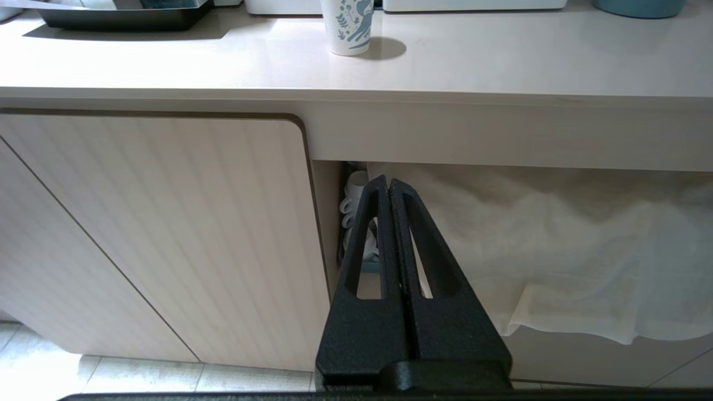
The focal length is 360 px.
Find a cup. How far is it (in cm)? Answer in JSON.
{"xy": [350, 34], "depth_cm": 43.9}
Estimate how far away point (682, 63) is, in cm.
42.9
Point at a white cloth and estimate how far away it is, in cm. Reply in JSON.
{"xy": [580, 244], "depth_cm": 68.7}
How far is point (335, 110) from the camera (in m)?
0.424
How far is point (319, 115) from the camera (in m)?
0.432
